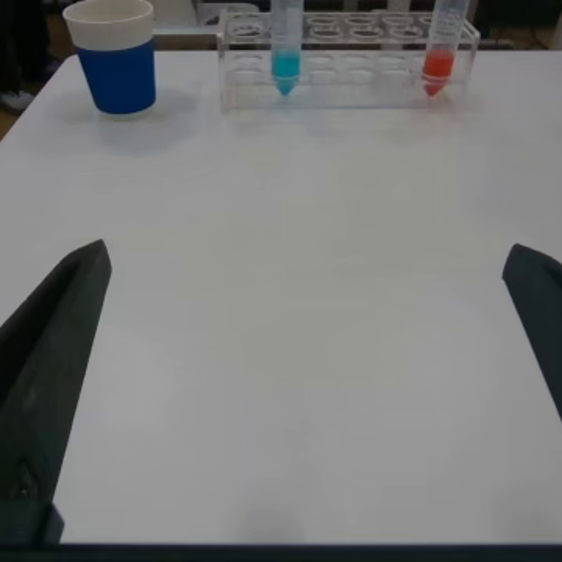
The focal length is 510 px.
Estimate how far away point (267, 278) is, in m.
0.324
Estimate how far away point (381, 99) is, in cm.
51.1
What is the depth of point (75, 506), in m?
0.220
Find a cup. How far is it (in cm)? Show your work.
Location: (111, 24)
Edges: (80, 59), (153, 56)
Span in pixels = √((153 − 80)² + (59 − 56)²) = 73 px
Actual span ≈ 6.4 cm
Distance from the camera = focal length × actual span ÷ span in pixels = 510 × 6.4 ÷ 73 = 44.7 cm
